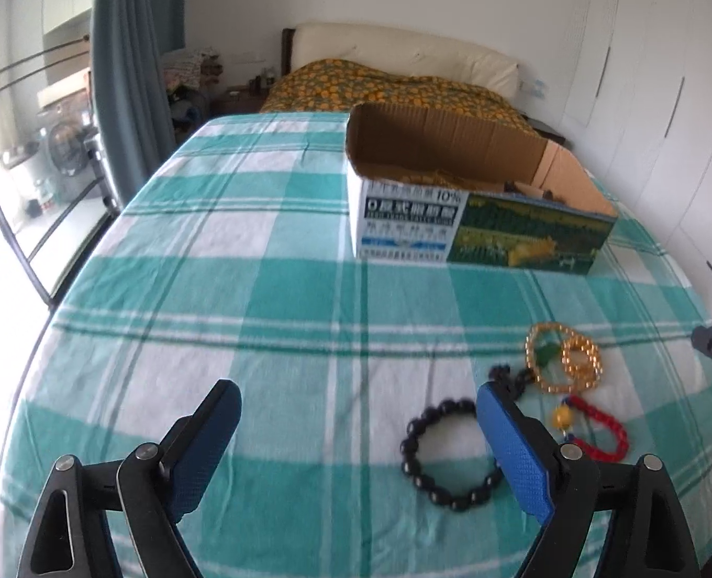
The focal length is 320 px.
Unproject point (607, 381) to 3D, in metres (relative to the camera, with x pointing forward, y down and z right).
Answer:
(0.209, 0.079, 0.219)

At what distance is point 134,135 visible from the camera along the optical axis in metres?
1.187

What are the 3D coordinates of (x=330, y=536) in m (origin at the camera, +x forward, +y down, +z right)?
(0.134, 0.131, -0.014)

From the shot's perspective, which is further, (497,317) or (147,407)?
(497,317)

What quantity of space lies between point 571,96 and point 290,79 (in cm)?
231.4

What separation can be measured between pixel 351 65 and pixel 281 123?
1.592 meters

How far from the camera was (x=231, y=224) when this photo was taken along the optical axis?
12.33 inches

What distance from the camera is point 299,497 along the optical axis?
14.9 centimetres

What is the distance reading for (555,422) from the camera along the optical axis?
18.0 cm

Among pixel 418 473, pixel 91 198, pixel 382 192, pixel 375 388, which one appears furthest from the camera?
pixel 91 198

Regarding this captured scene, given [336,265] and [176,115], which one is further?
[176,115]

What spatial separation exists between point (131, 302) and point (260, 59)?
7.853 ft

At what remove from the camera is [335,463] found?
6.51 inches

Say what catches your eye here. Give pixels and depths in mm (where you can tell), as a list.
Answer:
- gold bead strand (566, 361)
- cardboard box (480, 211): 248 mm
- black bead bracelet (446, 454)
- red bead bracelet (603, 429)

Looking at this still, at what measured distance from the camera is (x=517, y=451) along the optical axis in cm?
7.5

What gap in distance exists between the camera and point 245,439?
0.557 feet

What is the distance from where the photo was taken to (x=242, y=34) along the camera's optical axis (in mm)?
1684

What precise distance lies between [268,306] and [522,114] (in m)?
2.828
